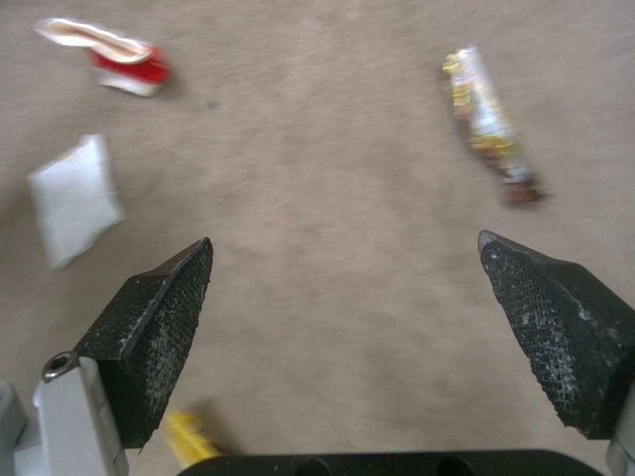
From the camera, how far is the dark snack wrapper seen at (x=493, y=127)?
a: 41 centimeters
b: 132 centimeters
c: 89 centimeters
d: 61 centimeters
a

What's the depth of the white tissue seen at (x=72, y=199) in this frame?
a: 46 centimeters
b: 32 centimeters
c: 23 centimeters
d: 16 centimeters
a

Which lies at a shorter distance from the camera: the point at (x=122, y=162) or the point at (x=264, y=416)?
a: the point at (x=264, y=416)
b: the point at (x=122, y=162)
a

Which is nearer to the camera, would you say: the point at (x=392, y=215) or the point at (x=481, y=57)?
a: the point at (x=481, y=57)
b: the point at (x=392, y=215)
b

